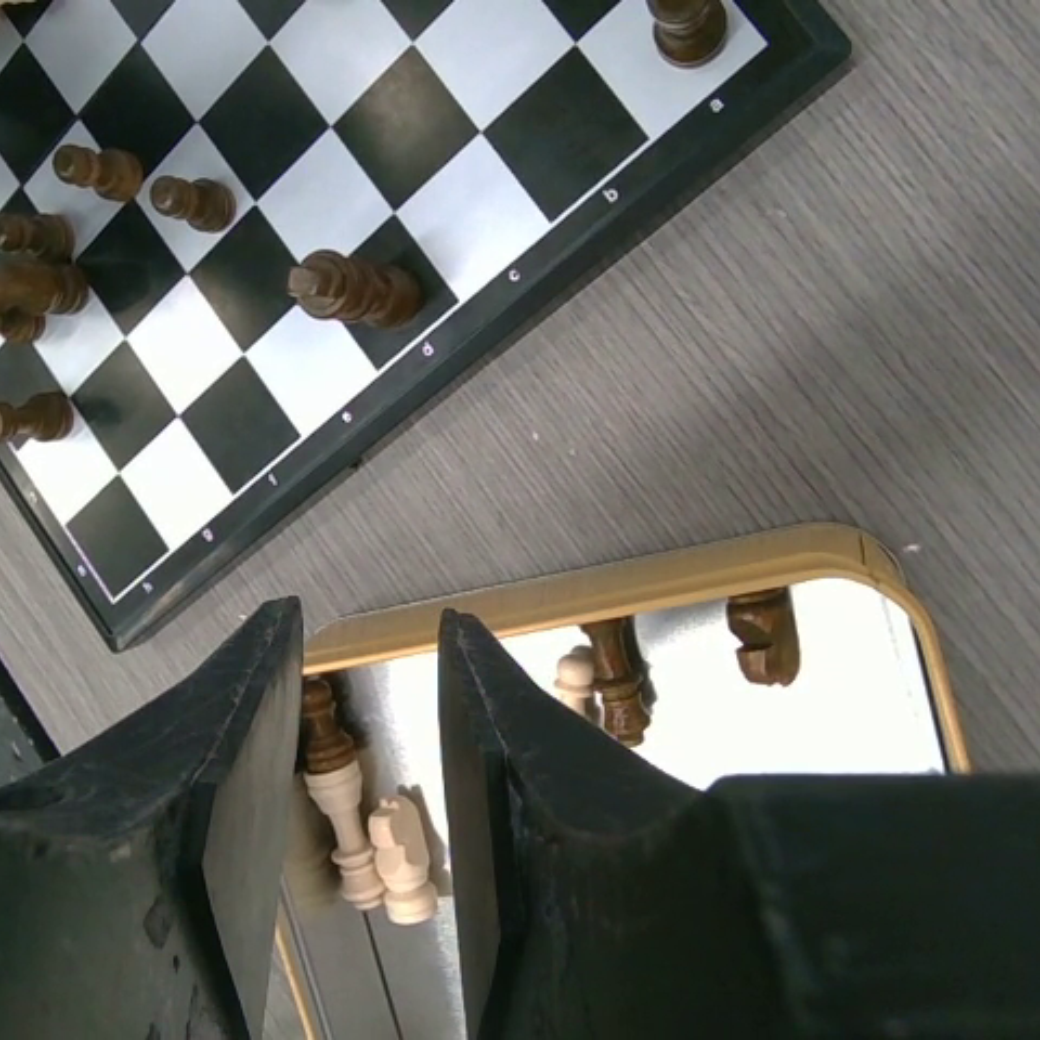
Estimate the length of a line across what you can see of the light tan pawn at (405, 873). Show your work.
Actual size ≈ 4.0 cm
Edges: (389, 799), (416, 921)
Apparent size = sqrt((416 - 389)^2 + (921 - 799)^2) = 125 px
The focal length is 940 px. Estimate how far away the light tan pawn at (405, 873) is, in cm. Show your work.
Depth = focal length * actual size / apparent size = 940 * 4.0 / 125 = 30.1 cm
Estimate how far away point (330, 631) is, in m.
0.294
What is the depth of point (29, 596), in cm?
36.1
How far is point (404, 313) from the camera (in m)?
0.262
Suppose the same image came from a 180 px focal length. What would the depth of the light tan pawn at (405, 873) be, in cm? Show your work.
Depth = focal length * actual size / apparent size = 180 * 4.0 / 125 = 5.8 cm
